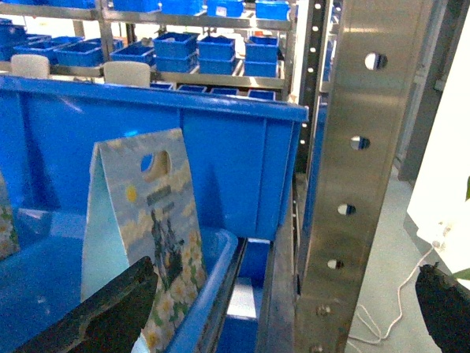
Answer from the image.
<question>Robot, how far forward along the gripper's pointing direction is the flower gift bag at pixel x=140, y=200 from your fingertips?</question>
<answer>~10.7 cm</answer>
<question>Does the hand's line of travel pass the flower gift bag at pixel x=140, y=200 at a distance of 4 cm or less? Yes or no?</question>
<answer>No</answer>
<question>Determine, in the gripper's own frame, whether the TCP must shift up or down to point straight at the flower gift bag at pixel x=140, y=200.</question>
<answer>Down</answer>
